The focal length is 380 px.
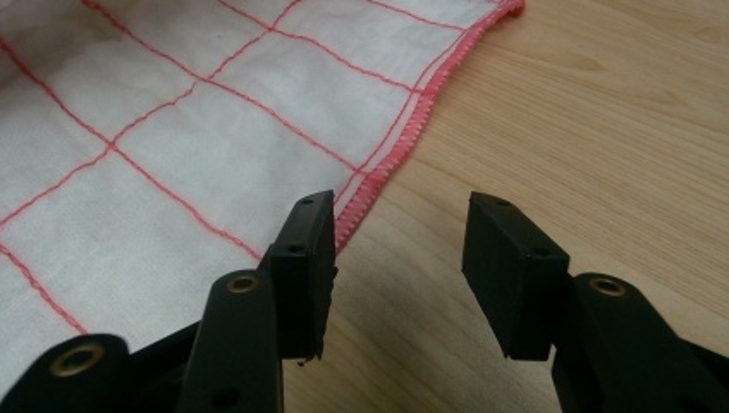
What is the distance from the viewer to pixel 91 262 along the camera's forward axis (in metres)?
0.12

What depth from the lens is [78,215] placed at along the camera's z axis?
0.419ft

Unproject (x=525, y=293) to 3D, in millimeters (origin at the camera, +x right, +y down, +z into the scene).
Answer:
(30, 16, 70)

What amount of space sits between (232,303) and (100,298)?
0.08m

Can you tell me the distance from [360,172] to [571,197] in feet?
0.26

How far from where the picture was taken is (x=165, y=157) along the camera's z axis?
0.14m

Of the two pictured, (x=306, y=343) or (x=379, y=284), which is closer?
(x=306, y=343)

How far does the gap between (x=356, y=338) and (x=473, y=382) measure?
3.6 centimetres

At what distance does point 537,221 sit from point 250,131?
0.11 meters

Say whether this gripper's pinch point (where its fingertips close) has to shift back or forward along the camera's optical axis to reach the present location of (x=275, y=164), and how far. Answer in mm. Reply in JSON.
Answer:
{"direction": "forward", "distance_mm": 29}

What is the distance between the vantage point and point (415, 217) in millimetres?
132

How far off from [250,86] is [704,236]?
0.18m

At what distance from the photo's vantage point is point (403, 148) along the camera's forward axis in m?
0.15

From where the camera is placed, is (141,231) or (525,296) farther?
(141,231)

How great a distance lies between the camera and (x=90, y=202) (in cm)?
13.0

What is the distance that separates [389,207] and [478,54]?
95 millimetres

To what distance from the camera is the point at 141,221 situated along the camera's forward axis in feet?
0.42

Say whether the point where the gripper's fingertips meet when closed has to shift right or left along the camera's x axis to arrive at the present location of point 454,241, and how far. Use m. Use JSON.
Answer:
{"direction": "right", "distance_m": 0.022}

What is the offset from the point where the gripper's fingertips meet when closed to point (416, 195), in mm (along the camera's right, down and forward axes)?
(11, -10, 25)

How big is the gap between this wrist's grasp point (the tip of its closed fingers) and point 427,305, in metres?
0.03

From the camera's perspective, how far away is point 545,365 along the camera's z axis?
0.359 feet

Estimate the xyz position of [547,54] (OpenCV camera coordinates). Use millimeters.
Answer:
(88, -73, 178)

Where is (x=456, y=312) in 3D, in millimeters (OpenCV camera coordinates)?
(29, 33, 116)

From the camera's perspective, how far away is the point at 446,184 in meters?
0.14

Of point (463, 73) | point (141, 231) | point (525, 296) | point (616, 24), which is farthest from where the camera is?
point (616, 24)

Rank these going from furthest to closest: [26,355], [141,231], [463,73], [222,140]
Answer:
1. [463,73]
2. [222,140]
3. [141,231]
4. [26,355]

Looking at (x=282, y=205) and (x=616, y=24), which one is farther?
(x=616, y=24)
